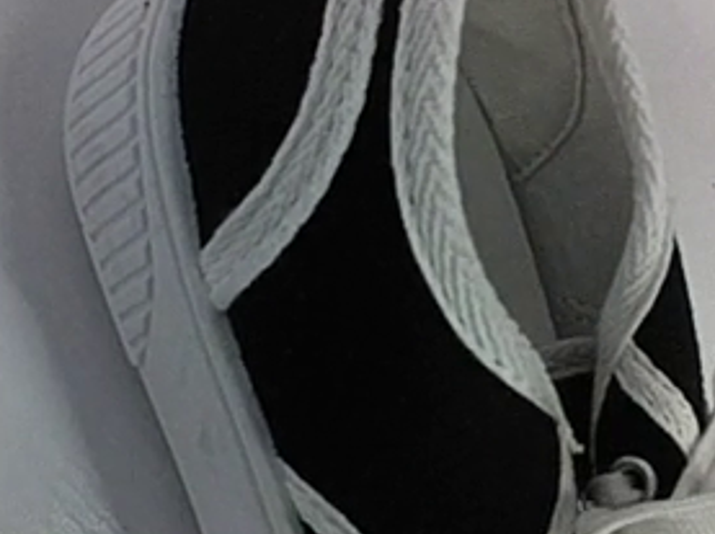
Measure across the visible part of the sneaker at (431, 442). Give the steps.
Actual size ≈ 8.4 cm
Endpoints: (203, 526), (695, 346)
Size in pixels = sqrt((695 - 203)^2 + (526 - 346)^2) = 524 px
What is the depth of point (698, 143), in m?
0.274
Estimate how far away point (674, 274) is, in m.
0.131
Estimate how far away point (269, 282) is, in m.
0.113
